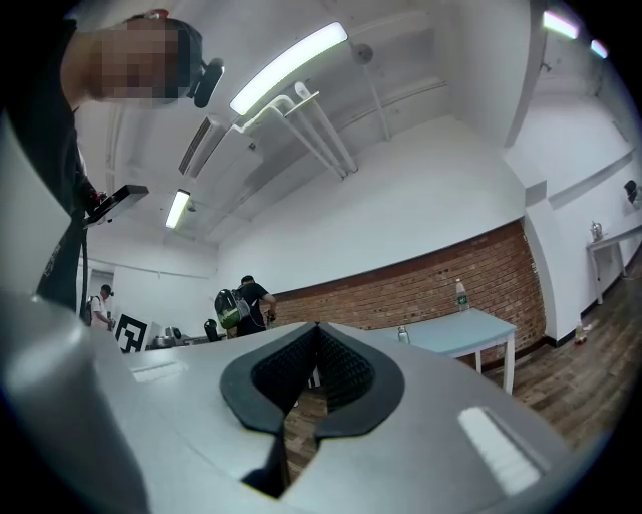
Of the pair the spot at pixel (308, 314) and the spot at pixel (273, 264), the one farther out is the spot at pixel (273, 264).
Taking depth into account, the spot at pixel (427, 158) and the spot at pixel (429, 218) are 0.8 m apart.
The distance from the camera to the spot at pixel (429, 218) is 1.3 m.
